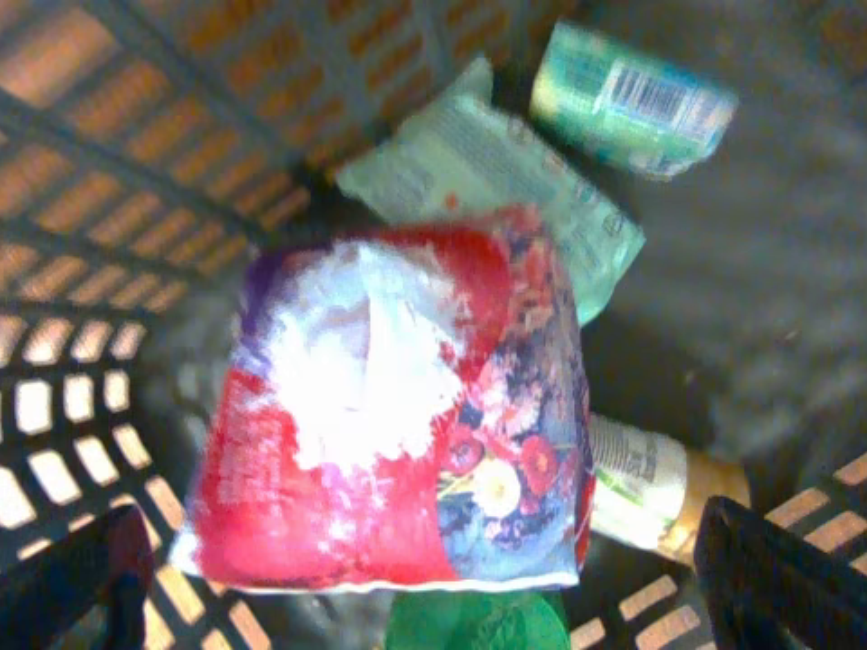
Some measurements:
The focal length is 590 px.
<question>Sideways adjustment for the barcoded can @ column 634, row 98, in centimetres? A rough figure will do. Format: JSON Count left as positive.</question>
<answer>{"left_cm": -8}</answer>
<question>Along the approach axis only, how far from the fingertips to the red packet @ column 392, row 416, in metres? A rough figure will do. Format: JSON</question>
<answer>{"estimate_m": 0.07}</answer>
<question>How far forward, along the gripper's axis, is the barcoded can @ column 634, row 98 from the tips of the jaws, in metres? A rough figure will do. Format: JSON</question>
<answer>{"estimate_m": 0.17}</answer>
